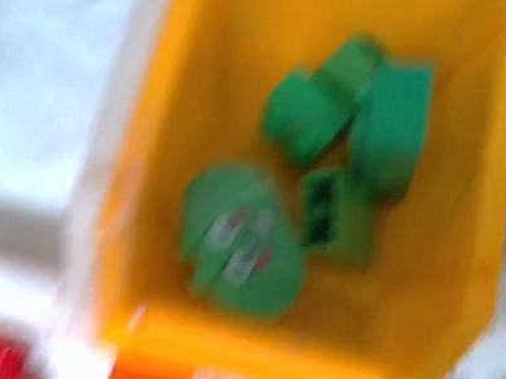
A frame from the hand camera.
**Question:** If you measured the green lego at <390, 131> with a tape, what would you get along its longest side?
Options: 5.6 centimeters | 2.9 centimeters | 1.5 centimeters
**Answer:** 5.6 centimeters

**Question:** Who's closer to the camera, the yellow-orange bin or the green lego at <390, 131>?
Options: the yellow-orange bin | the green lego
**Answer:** the green lego

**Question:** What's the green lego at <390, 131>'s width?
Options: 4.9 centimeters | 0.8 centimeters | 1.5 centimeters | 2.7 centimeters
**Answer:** 2.7 centimeters

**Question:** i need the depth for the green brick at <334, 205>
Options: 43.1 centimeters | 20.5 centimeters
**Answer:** 20.5 centimeters

